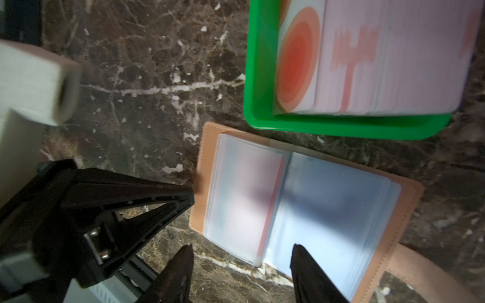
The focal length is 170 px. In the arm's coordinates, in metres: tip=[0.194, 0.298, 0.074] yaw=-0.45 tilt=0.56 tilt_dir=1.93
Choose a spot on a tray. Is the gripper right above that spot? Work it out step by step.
Tray: at (260, 65)
Going straight down, the gripper lands at: (268, 214)
Gap right in the image ≈ 0.000 m
Gap up in the image ≈ 0.104 m
Image right, in the arm's axes = (cos(yaw), sin(yaw)) = (cos(-0.45), sin(-0.45)) = (0.900, -0.435)
Image up, in the arm's axes = (-sin(yaw), cos(yaw)) = (0.435, 0.900)
Move = gap right * image right + gap up * image up = 0.000 * (0.900, -0.435) + 0.104 * (0.435, 0.900) = (0.045, 0.094) m
New position = tip + move = (0.194, 0.298) + (0.045, 0.094) = (0.239, 0.392) m
Length of the move = sqrt(0.045^2 + 0.094^2) = 0.104 m
Lined up (within 0.02 m)? 0.104 >= 0.02, so no
